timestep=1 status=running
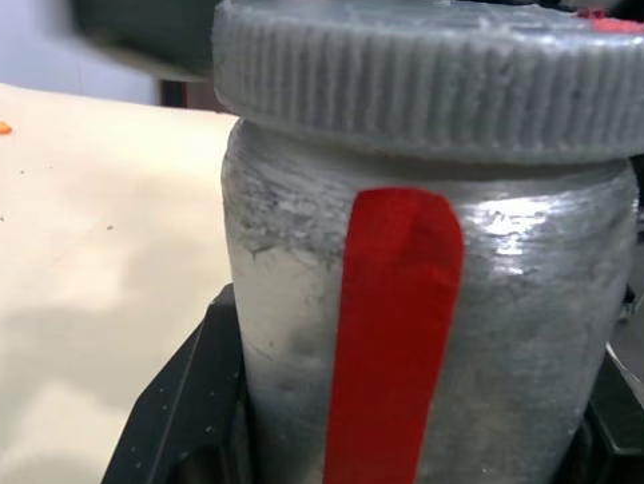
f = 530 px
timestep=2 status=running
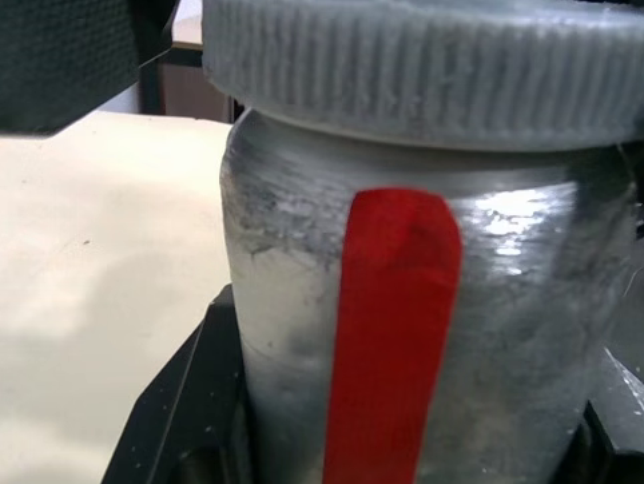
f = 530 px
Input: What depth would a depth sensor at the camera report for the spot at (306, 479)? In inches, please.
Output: 2.4in.
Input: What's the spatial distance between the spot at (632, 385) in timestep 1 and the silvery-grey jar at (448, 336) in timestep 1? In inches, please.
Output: 1.2in.
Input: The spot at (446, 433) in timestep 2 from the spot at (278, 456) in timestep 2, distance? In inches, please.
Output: 0.8in.
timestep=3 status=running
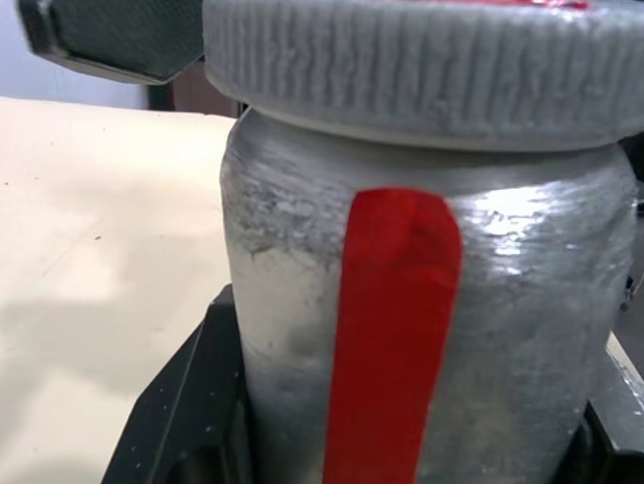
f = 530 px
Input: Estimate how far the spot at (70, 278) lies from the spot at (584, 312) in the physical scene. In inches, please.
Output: 13.5in.
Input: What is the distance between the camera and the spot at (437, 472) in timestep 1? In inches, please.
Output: 2.2in.
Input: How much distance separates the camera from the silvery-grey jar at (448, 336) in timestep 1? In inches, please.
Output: 2.0in.
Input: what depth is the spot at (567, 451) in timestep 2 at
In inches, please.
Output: 2.4in.
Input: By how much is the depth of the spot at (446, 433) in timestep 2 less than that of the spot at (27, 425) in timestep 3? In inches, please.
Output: 7.2in.
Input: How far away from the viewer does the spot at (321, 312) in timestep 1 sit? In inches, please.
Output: 2.1in.
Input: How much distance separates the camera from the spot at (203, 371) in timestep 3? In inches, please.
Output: 2.5in.
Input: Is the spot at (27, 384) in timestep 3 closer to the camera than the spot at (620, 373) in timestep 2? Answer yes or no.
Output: No.
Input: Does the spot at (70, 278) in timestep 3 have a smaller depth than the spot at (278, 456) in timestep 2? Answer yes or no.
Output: No.
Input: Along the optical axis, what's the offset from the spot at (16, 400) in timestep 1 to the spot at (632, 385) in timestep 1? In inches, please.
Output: -7.2in.
